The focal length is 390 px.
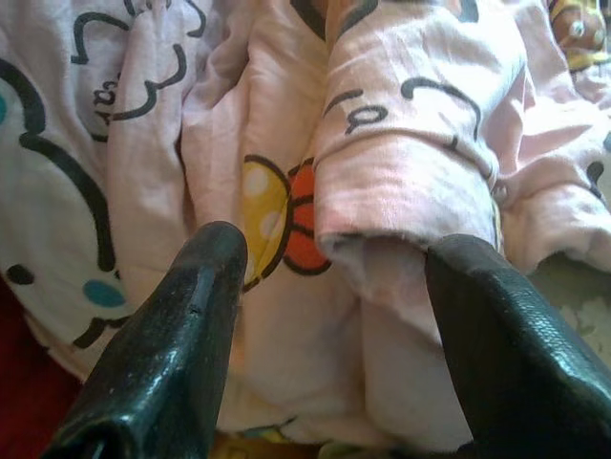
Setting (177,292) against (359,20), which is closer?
(177,292)

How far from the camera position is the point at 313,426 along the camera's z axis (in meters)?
0.288

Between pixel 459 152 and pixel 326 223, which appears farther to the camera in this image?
pixel 459 152

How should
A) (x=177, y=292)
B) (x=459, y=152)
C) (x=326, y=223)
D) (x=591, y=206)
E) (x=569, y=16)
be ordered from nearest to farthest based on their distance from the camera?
(x=177, y=292) → (x=326, y=223) → (x=459, y=152) → (x=591, y=206) → (x=569, y=16)

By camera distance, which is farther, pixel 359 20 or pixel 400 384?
pixel 400 384

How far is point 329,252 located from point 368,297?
0.029 meters

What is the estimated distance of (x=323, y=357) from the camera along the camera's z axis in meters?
0.205

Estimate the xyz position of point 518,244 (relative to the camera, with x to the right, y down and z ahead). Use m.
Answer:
(0.112, 0.009, 0.202)

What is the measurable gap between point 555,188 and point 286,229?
14.4cm

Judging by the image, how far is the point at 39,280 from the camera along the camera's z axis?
26.5 cm

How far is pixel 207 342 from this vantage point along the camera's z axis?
6.6 cm

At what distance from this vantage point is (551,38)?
28.5cm

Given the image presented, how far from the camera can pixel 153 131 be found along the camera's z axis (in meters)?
0.215

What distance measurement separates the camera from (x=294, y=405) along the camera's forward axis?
24.3 centimetres

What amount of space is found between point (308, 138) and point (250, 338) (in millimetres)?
107

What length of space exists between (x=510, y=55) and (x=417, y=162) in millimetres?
99

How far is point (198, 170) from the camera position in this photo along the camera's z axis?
0.213 meters

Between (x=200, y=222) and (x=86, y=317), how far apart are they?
5.44 inches

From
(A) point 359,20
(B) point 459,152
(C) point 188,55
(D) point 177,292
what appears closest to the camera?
(D) point 177,292

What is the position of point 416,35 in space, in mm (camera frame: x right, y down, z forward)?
(45, -79, 158)

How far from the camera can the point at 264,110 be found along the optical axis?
0.207 m

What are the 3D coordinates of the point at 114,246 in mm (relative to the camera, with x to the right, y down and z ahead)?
(-116, 11, 231)

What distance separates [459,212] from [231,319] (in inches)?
3.63
